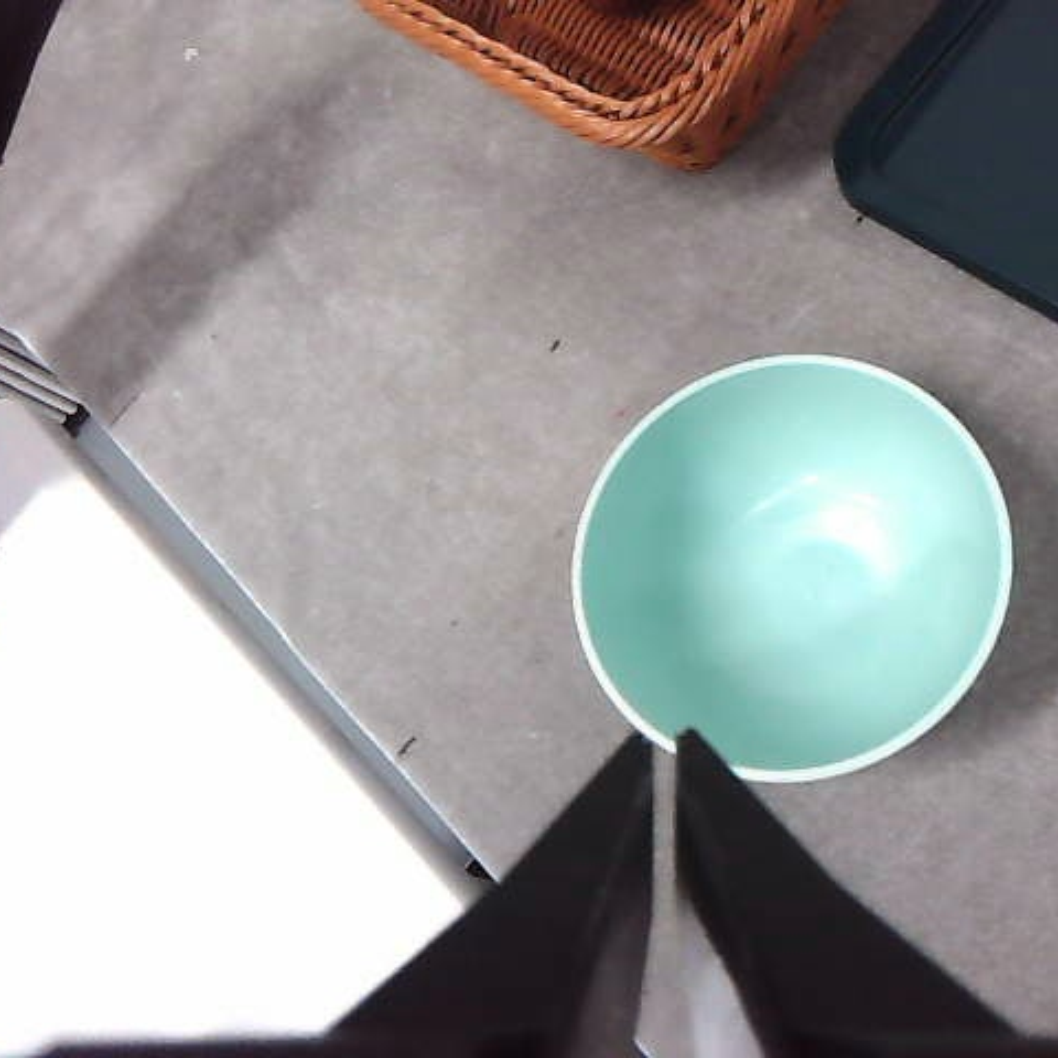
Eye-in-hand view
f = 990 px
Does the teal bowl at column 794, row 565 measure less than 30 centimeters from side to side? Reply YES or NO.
YES
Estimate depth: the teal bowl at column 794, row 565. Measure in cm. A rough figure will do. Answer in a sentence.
Seen from the camera, the teal bowl at column 794, row 565 lies at a depth of 32 centimeters.
